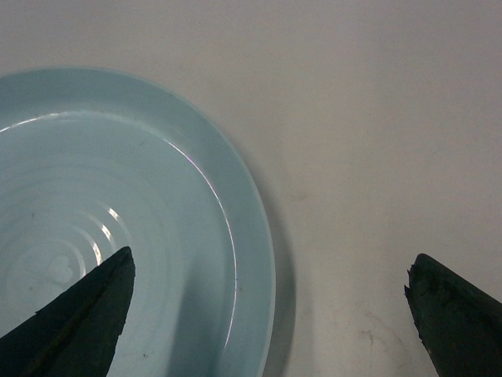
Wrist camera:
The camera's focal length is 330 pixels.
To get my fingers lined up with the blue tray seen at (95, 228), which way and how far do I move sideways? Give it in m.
For the blue tray seen at (95, 228): 0.07 metres left.

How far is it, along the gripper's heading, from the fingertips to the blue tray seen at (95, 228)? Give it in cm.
3 centimetres forward.

